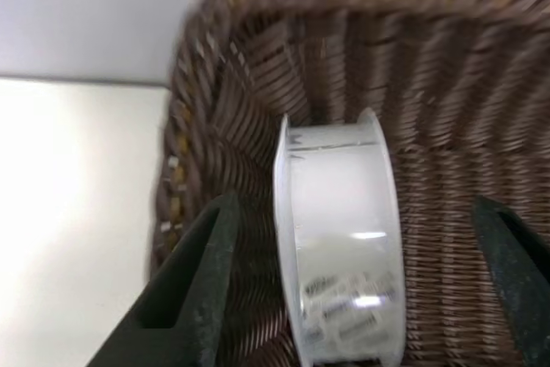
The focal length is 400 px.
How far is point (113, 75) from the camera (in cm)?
25.5
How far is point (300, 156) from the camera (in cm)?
13.3
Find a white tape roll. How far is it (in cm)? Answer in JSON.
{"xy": [335, 242], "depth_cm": 12.6}
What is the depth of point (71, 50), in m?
0.229
